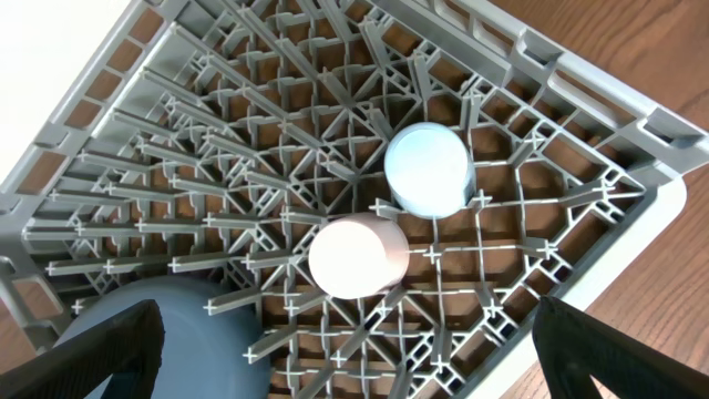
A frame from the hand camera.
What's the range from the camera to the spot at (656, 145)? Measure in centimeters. 24cm.
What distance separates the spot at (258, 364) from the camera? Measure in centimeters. 32cm.
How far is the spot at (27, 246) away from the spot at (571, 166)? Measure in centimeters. 59cm.
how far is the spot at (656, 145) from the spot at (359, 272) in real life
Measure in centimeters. 22cm.
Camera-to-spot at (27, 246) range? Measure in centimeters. 42cm.
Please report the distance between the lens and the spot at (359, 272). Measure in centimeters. 26cm.
